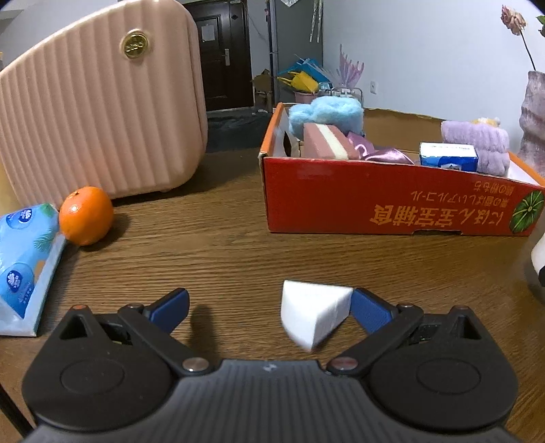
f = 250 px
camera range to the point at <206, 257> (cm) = 20.4
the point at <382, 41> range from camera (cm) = 117.3
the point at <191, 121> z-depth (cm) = 24.8
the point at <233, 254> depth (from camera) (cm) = 20.5
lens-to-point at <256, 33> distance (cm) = 341.8
